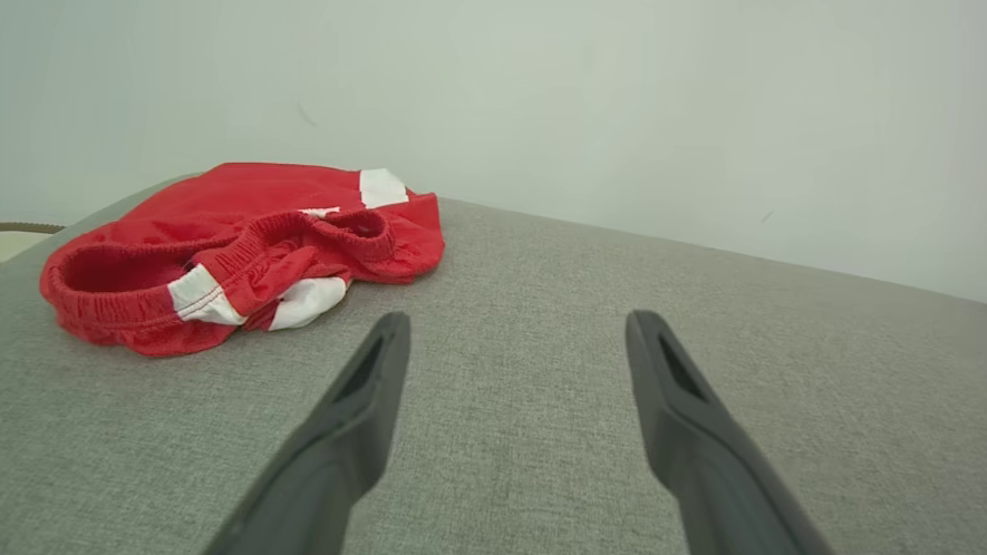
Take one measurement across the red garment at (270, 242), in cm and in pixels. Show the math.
True span ≈ 22.7 cm
Endpoints: (46, 298), (436, 202)
Span in pixels = √((436 − 46)² + (298 − 202)²) = 402 px
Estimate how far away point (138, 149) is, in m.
0.64
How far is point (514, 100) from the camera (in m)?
0.60
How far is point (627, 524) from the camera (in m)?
0.21
